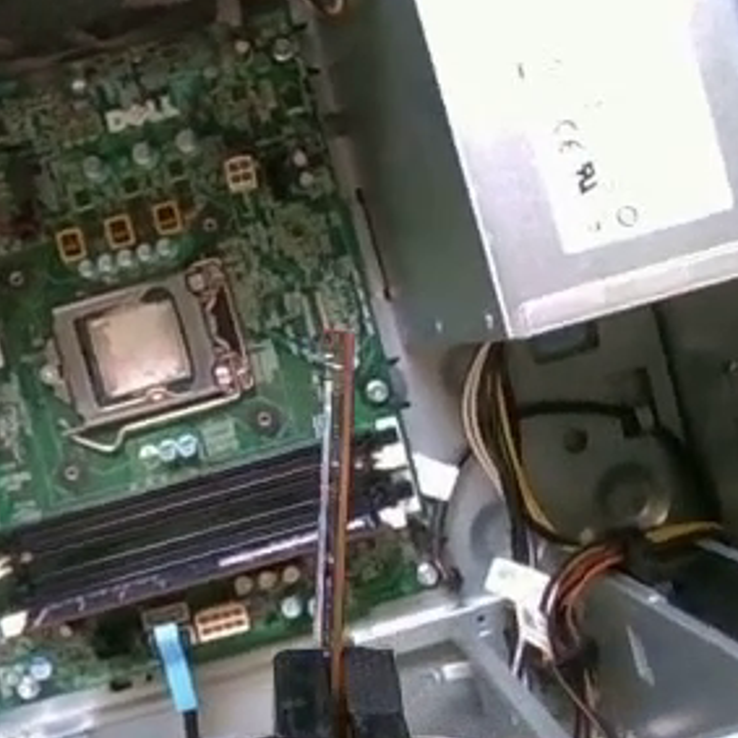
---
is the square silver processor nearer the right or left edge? left
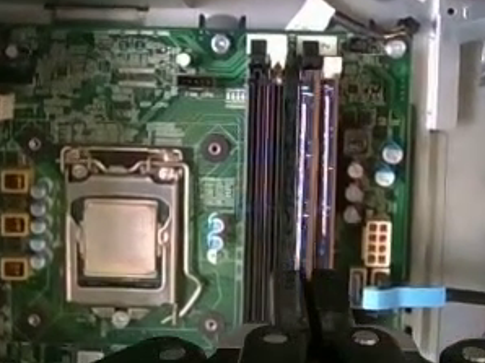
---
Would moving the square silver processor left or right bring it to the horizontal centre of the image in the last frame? right
